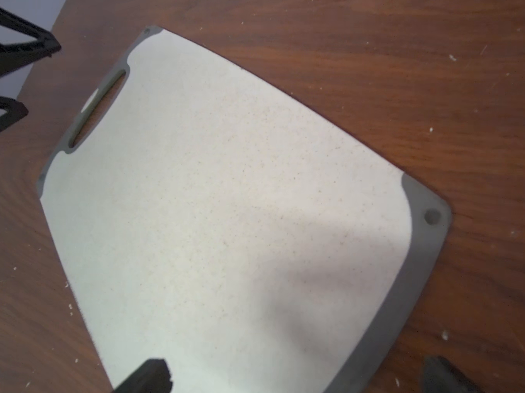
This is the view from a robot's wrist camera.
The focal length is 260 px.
**Question:** How much left-right adjustment before the fingers are lined up with the cutting board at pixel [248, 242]?
**Answer:** Left: 24 millimetres.

**Question:** how far do I still have to push forward to be even with the cutting board
**Answer:** 76 millimetres.

